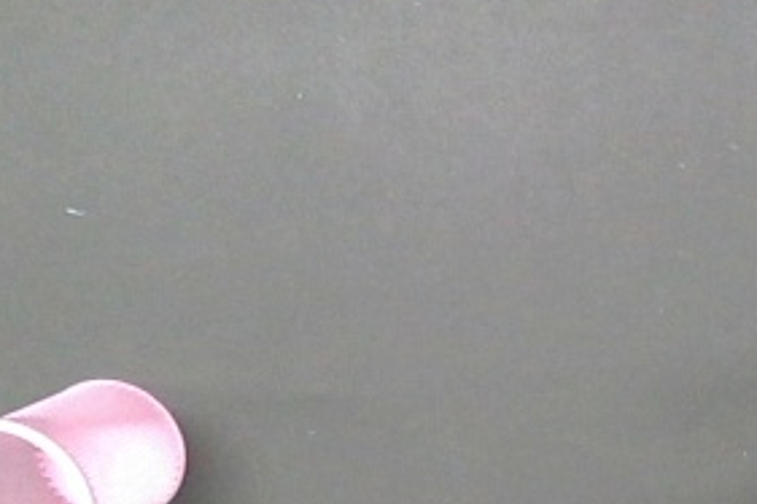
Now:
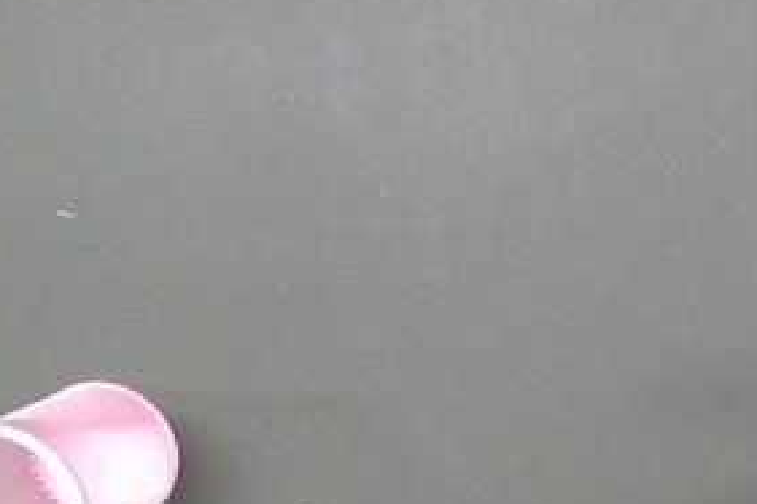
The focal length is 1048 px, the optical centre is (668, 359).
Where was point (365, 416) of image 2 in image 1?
[371, 415]
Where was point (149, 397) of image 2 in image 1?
[156, 395]
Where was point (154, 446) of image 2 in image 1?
[162, 444]
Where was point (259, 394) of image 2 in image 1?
[266, 393]
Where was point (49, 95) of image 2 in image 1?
[59, 93]
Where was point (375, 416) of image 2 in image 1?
[382, 415]
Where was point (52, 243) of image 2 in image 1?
[60, 241]
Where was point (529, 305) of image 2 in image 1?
[536, 306]
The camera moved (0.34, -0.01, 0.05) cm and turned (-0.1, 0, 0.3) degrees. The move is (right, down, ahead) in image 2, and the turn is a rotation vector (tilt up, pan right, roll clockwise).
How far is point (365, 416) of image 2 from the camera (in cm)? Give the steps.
Same point in image 1: (371, 415)
Lens distortion: small
With the camera's turn undone = (371, 415) rotated by (0.1, 0, -0.3) degrees = (371, 415)
Disparity in x = 371 - 365 = 6 px, too small to triangulate
Depth ~ 56.5 cm
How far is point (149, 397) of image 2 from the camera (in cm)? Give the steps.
Same point in image 1: (156, 395)
Lens distortion: small
With the camera's turn undone = (156, 395) rotated by (0.1, 0, -0.3) degrees = (156, 396)
Disparity in x = 156 - 149 = 7 px, too small to triangulate
Depth ~ 56.7 cm
